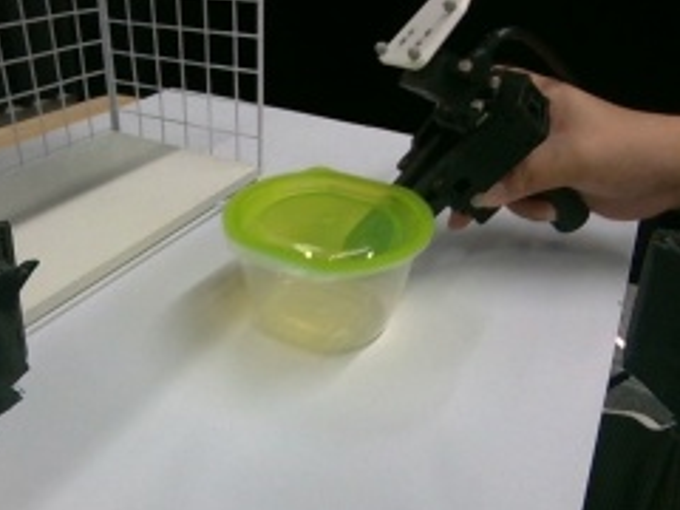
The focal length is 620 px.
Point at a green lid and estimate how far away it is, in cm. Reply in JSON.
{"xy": [327, 219], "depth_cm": 34.3}
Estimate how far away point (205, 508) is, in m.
0.231
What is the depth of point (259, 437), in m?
0.262
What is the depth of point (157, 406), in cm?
27.7
